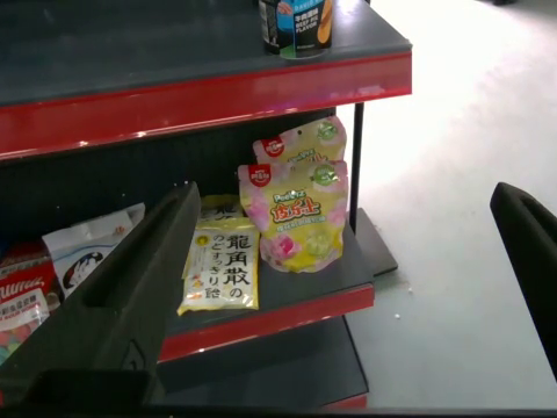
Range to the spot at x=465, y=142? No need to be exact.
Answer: Roughly 71in.
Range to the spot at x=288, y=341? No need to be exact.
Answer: Roughly 41in.
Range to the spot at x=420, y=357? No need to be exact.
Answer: Roughly 45in.
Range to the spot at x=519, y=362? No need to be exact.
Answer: Roughly 43in.
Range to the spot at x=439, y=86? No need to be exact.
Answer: Roughly 83in.
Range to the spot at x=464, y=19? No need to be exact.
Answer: Roughly 107in.
